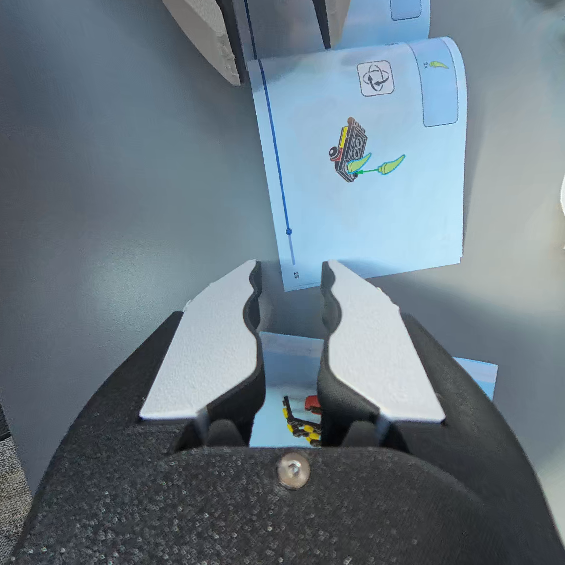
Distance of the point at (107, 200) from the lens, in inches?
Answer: 5.7
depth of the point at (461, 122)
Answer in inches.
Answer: 5.2
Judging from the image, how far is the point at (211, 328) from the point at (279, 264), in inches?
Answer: 2.7
